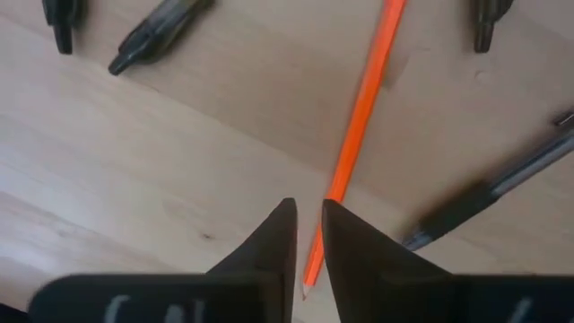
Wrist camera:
- the orange pencil seen at (354,135) offset from the jaw tips along pointing direction: 1.5 inches
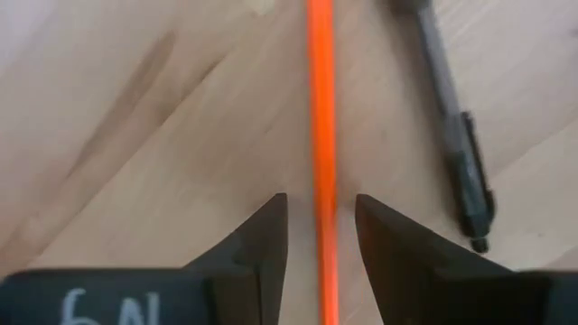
- the dark pen seen at (456,135) offset from the jaw tips along pointing direction: 0.3 inches
